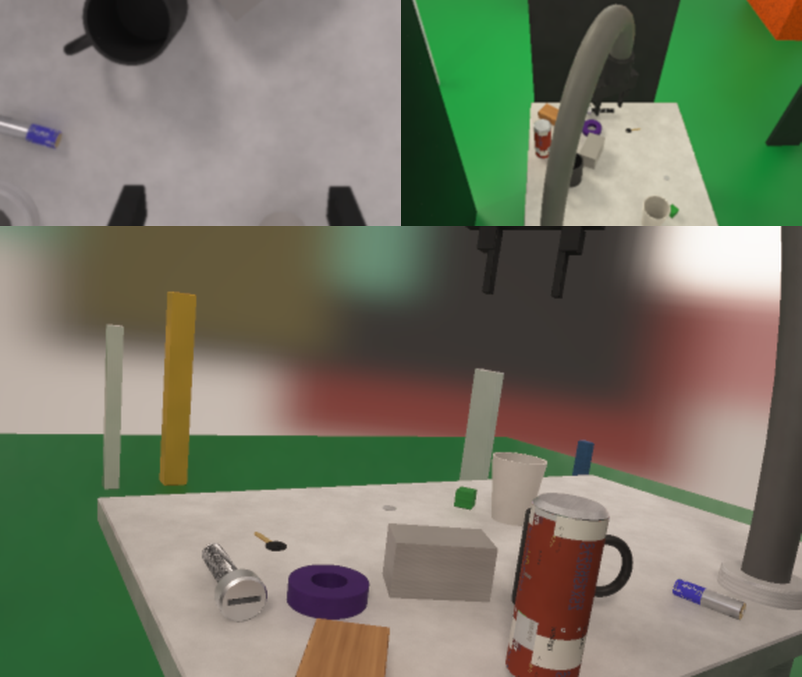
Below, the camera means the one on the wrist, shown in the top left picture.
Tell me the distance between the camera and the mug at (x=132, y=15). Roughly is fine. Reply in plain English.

I'd say 42 cm.

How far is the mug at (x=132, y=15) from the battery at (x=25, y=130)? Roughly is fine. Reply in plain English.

approx 16 cm

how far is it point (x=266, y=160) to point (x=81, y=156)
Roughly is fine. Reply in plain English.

Roughly 19 cm.

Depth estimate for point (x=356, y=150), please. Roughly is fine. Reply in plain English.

It's 45 cm away.

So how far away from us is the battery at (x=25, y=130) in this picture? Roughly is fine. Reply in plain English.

Depth: 46 cm.

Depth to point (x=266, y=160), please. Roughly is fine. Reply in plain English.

Estimated at 47 cm.

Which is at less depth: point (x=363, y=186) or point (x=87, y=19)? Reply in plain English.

Point (x=87, y=19) is closer.

